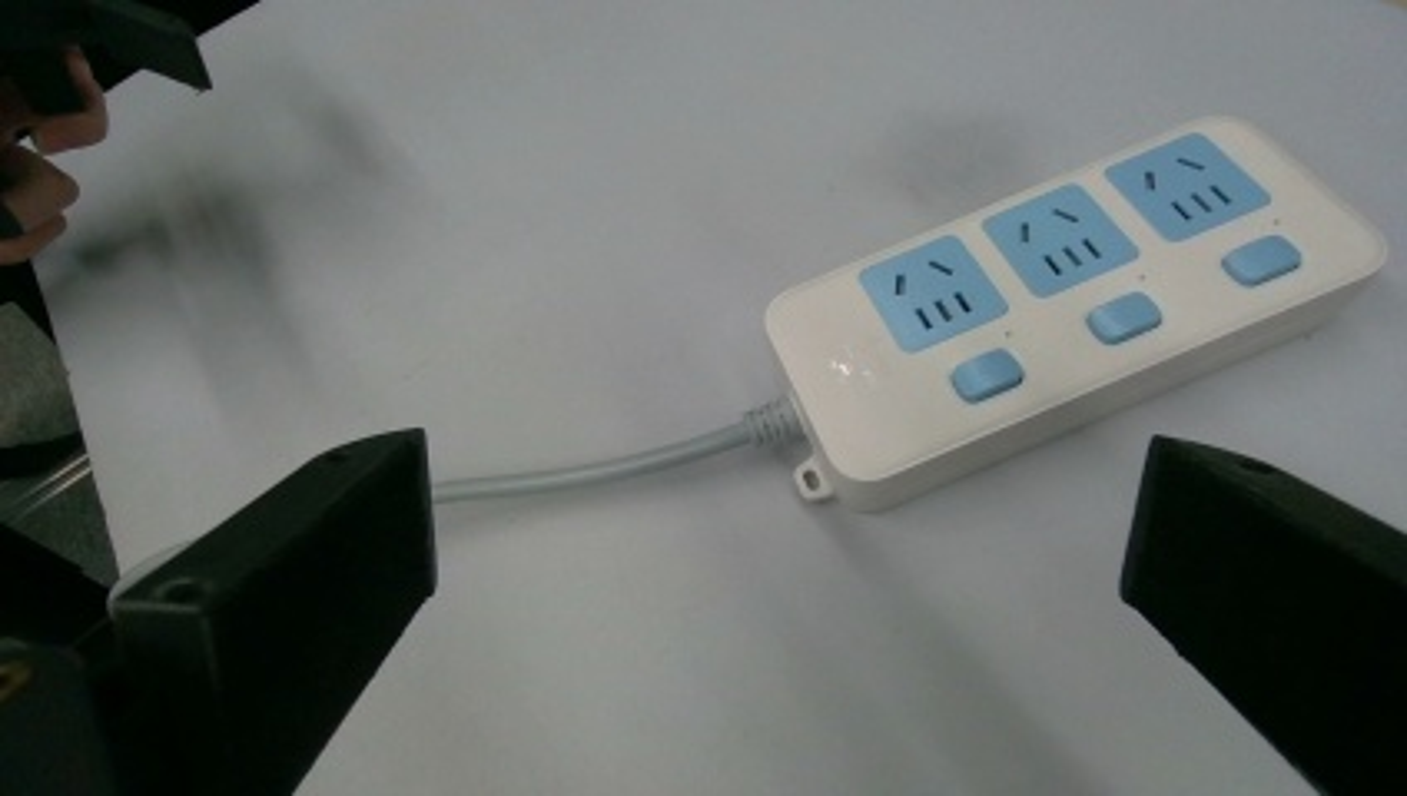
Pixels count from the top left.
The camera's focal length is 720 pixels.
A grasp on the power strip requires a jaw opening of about 7.5 centimeters.
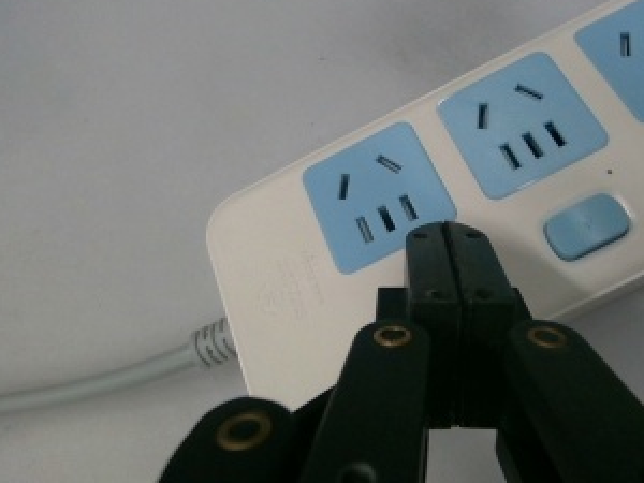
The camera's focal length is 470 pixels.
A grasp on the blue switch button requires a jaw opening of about 1.1 centimeters.
